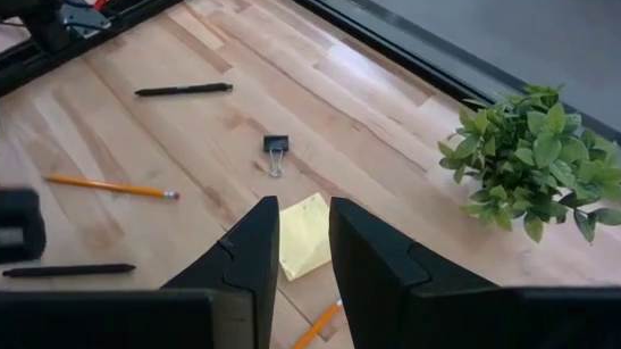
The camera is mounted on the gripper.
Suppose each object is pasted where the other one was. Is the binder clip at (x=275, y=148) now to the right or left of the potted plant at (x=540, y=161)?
right
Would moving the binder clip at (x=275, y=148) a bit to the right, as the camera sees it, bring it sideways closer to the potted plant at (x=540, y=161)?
yes
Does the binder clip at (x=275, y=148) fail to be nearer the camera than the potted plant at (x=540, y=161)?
yes
